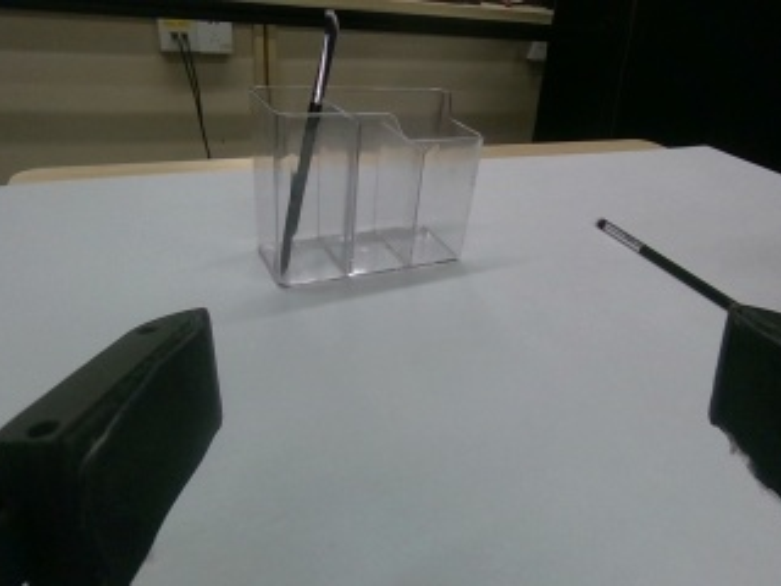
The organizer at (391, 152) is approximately 13.0 centimetres in width.
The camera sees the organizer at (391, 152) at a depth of 29.3 centimetres.
